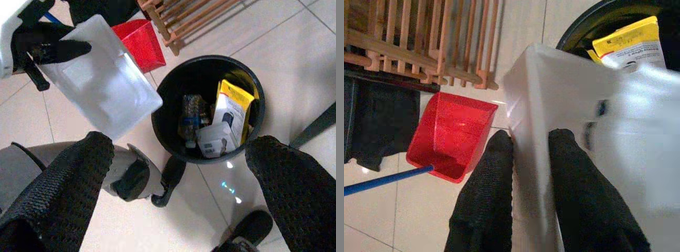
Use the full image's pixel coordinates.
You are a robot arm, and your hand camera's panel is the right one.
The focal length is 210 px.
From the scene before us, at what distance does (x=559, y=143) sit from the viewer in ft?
0.26

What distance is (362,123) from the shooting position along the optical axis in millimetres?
655

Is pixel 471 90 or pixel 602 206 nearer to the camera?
pixel 602 206

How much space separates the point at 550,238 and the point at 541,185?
0.02 metres

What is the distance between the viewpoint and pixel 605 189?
0.203 feet

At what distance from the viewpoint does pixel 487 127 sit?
2.309 feet

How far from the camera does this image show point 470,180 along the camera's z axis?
0.07 metres

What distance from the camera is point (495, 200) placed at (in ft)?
0.20

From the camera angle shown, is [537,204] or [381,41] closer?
[537,204]

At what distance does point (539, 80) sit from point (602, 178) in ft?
0.14

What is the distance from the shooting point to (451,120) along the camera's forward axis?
76.3cm

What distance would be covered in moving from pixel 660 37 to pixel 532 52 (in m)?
0.41

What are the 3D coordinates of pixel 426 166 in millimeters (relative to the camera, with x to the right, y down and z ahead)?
(-262, 121, 648)

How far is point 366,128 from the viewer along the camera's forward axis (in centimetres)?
67.0

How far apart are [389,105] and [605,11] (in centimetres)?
69.3

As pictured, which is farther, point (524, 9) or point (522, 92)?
point (524, 9)

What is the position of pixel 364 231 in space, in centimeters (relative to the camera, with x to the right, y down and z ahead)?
(-66.9, 47.1, 96.7)
